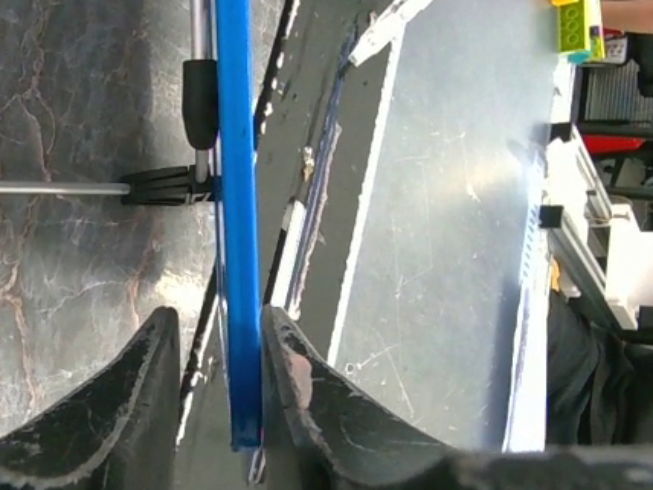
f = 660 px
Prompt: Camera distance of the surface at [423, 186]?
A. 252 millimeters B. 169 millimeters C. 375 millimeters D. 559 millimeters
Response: D

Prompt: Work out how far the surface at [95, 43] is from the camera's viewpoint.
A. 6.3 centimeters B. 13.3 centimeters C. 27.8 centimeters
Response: C

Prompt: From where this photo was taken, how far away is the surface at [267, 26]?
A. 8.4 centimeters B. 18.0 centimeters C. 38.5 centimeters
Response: C

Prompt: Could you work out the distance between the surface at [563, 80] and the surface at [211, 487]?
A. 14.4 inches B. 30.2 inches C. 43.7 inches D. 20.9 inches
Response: B

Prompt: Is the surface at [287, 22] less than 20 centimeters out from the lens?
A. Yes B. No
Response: B

